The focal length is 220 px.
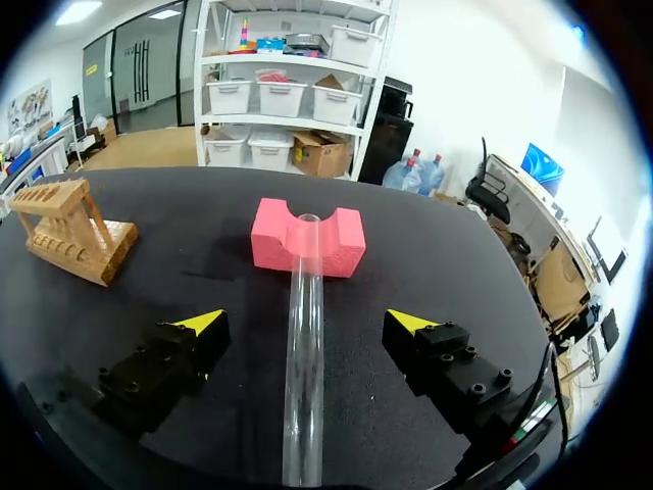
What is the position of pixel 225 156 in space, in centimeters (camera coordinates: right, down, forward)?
(-61.6, -57.2, 136.1)

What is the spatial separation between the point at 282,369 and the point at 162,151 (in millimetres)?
2762

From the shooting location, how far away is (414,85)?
136.3 centimetres

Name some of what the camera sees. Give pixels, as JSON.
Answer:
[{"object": "test tube", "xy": [304, 378]}]

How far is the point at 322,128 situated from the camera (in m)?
1.231

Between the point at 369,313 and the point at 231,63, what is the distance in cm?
191.2

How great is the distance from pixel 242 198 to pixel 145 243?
0.386 ft

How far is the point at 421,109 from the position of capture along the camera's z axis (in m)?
1.512

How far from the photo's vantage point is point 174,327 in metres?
0.070

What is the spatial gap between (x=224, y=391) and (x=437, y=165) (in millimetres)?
2094

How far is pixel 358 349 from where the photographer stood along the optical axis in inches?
5.14

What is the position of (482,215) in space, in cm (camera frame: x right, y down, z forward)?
(32.2, -4.2, 31.9)

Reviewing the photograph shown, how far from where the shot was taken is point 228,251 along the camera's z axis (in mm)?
174

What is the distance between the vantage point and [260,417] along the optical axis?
88 mm

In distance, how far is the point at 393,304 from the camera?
0.529ft

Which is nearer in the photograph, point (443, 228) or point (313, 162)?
point (443, 228)

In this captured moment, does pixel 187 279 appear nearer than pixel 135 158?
Yes
